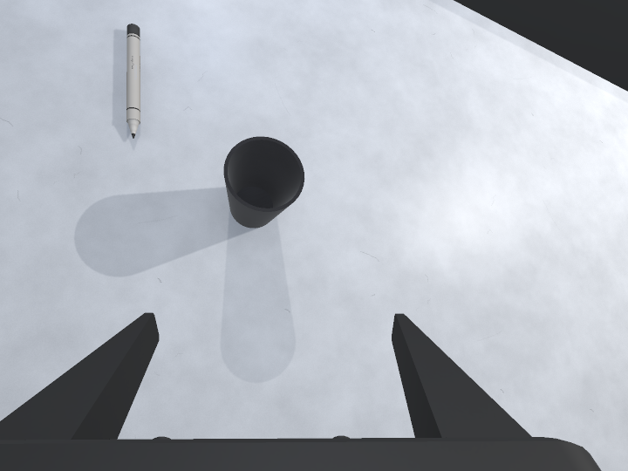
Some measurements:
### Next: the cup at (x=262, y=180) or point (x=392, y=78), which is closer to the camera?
The cup at (x=262, y=180).

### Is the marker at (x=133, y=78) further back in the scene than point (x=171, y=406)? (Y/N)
Y.

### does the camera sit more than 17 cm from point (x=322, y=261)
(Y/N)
Y.

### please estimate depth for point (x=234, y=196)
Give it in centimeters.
About 29.6 cm.

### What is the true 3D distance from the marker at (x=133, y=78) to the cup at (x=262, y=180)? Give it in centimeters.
About 16.0 cm.

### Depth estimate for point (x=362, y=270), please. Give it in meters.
About 0.400 m.

